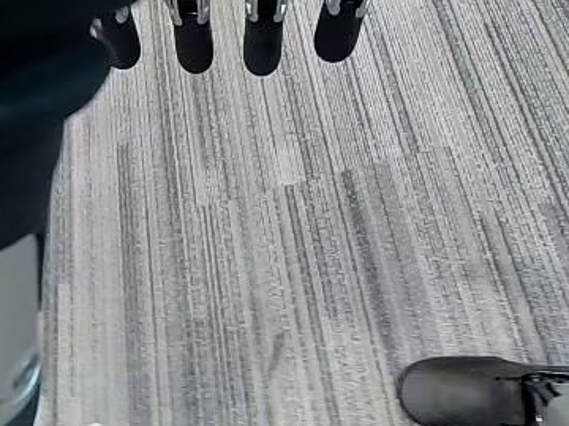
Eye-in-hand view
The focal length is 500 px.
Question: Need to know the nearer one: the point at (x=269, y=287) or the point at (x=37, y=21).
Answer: The point at (x=37, y=21)

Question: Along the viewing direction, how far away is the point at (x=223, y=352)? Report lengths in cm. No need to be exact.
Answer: 53 cm

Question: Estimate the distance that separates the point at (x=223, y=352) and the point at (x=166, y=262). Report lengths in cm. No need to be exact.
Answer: 12 cm

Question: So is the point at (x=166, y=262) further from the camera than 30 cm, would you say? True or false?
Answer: True

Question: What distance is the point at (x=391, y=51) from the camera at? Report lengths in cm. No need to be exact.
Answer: 60 cm

